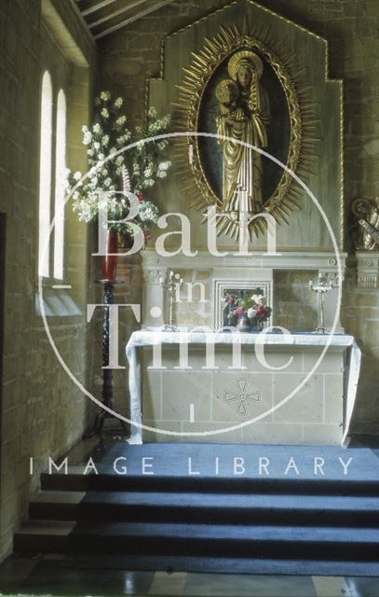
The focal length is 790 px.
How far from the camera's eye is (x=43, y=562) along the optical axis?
4.88 meters

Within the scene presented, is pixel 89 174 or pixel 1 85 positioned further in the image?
pixel 89 174

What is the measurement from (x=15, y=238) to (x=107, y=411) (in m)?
2.85

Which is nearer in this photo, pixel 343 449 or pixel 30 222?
pixel 30 222

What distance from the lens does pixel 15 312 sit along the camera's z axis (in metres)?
5.03

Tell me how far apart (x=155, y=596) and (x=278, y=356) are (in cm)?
299

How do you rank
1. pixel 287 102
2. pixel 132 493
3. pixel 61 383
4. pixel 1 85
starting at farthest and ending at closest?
1. pixel 287 102
2. pixel 61 383
3. pixel 132 493
4. pixel 1 85

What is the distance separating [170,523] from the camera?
5.38 metres

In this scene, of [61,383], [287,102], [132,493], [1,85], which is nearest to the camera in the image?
[1,85]

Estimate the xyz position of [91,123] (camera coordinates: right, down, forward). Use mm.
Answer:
(-977, -1745, 7852)

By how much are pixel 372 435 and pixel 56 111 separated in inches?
171

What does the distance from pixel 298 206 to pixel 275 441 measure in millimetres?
2428

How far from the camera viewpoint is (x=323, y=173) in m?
7.91

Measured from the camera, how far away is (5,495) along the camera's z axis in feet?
15.9

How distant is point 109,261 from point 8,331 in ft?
8.35

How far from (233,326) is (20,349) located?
2.59 meters

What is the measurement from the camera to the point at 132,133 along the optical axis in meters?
8.10

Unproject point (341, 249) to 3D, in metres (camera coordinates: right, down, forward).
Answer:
(1.50, -0.48, 7.78)

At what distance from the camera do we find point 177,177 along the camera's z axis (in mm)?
8008

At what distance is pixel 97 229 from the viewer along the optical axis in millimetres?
8016

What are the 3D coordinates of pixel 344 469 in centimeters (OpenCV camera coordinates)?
(117, 129, 595)

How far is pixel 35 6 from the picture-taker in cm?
554

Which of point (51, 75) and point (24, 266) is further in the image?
point (51, 75)
